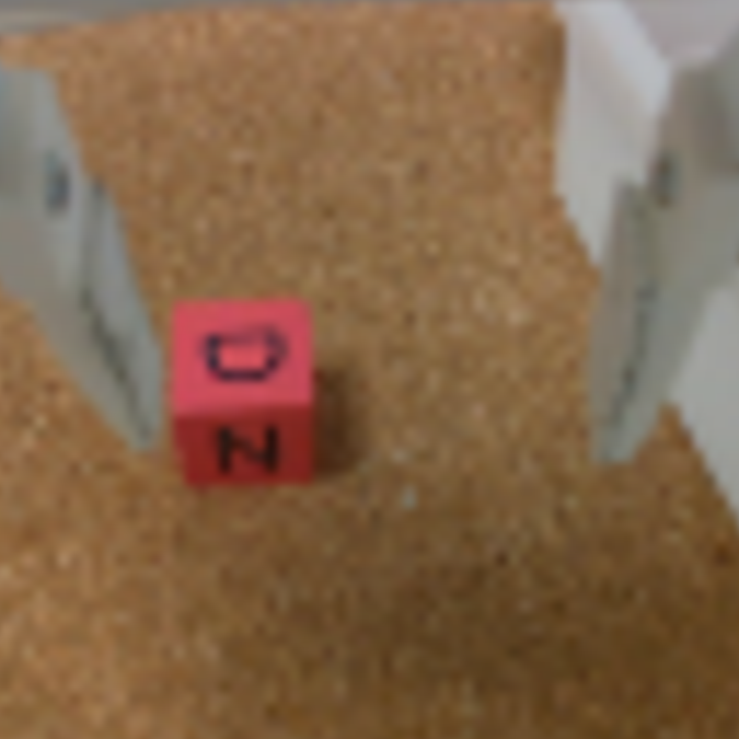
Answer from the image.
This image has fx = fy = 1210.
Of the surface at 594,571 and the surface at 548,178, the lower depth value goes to the surface at 594,571.
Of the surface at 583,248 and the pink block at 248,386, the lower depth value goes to the pink block at 248,386.
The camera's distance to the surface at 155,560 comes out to 308 millimeters.
